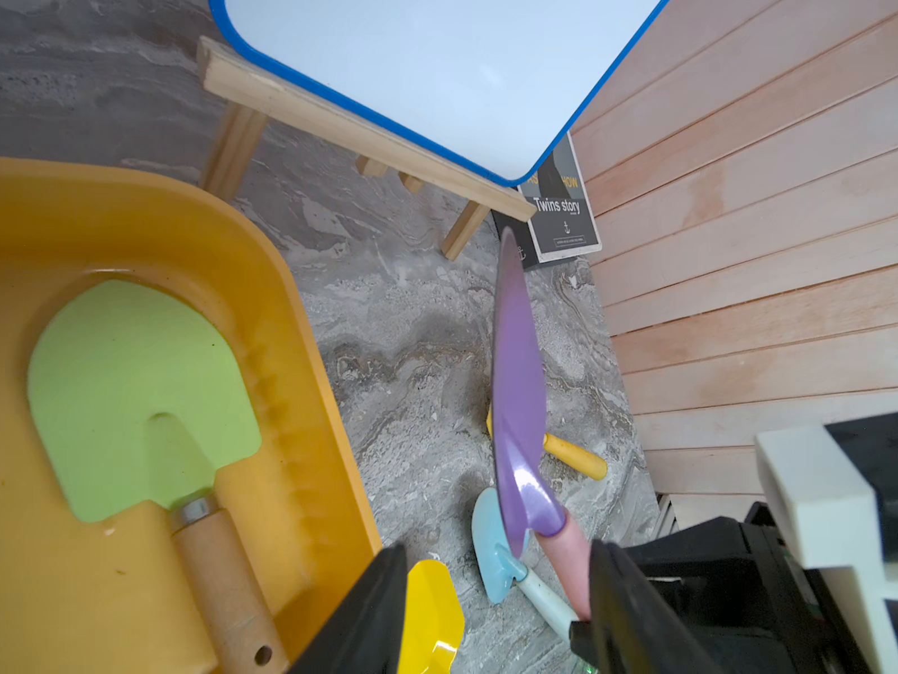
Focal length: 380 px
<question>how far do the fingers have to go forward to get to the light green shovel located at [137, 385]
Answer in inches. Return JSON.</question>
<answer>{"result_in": 3.3}</answer>
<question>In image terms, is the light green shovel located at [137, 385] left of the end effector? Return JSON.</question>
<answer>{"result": true}</answer>
